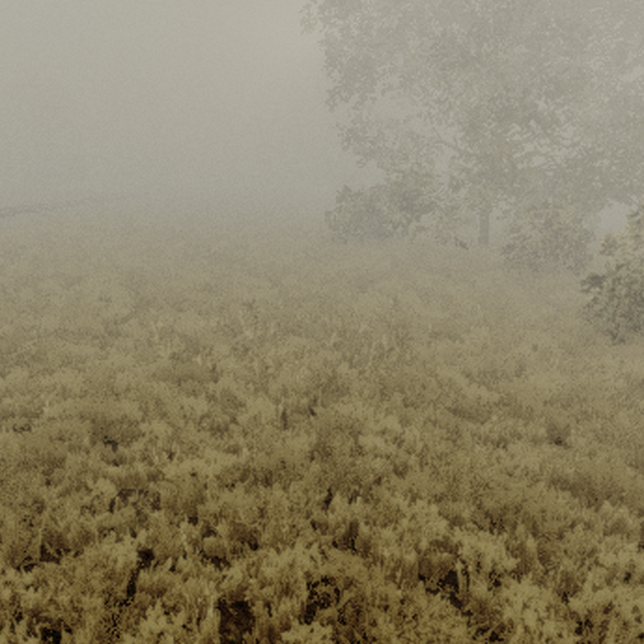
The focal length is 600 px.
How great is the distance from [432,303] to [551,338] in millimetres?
3470

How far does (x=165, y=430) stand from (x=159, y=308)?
759 centimetres

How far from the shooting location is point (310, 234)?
30.4 meters

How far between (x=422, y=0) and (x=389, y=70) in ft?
9.05

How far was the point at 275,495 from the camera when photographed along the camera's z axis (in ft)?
18.2

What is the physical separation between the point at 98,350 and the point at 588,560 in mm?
8353

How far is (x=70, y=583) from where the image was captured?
4.50 meters

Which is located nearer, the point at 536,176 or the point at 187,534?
the point at 187,534

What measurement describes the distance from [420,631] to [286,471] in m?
2.74

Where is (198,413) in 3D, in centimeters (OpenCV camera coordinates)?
(-168, 125, 783)

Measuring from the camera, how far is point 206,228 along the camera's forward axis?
1222 inches

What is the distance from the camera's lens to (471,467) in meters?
7.06

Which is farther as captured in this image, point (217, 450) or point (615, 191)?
point (615, 191)

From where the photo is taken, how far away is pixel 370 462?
6.89m

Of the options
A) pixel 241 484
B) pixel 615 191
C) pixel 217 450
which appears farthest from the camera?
pixel 615 191

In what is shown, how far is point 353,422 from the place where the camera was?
7855mm

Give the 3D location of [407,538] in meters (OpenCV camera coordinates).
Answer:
(0.77, 2.01, 5.47)

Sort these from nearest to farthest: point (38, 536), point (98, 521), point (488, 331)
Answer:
1. point (38, 536)
2. point (98, 521)
3. point (488, 331)

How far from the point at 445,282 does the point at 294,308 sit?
6.01 meters

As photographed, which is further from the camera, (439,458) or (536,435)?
(536,435)

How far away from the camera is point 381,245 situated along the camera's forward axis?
89.1ft

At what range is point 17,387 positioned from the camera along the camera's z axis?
8637 mm
